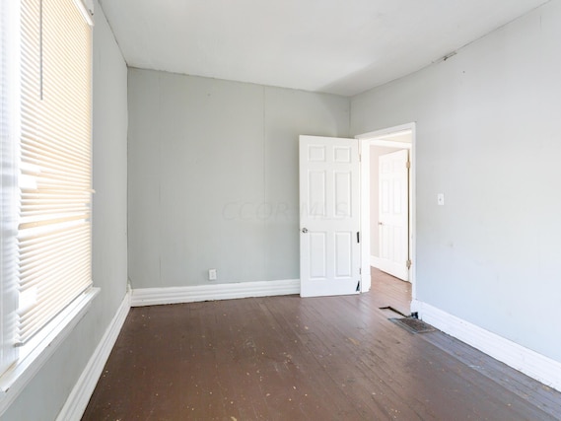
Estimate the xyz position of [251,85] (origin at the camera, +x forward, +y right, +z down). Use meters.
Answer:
(3.99, -0.37, -1.62)

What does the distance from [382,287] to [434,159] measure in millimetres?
2197

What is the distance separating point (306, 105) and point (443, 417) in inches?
145

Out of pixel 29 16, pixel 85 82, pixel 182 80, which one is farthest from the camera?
pixel 182 80

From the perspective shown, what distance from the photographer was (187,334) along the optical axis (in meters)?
2.93

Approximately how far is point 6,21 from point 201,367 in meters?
2.29

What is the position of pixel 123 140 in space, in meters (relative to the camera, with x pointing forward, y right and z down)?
(3.35, -1.69, -0.76)

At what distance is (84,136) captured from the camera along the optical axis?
1970mm

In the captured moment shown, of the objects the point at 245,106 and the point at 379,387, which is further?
the point at 245,106

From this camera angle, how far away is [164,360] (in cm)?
247

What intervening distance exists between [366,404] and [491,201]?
6.37 ft

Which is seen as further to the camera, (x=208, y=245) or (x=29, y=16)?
(x=208, y=245)

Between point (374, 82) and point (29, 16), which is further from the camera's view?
point (374, 82)

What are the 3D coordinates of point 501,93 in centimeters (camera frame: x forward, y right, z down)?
(253, 183, -97)

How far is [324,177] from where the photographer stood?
414 centimetres

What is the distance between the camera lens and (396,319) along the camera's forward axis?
10.9ft

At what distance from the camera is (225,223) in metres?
3.94

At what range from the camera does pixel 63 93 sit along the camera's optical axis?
5.38ft

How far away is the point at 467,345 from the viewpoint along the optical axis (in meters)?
2.76

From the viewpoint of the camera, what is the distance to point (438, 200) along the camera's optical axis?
315 centimetres

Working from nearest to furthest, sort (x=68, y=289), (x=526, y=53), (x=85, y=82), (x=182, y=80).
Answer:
1. (x=68, y=289)
2. (x=85, y=82)
3. (x=526, y=53)
4. (x=182, y=80)

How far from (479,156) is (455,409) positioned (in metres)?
2.02

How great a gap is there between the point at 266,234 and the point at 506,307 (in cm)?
263
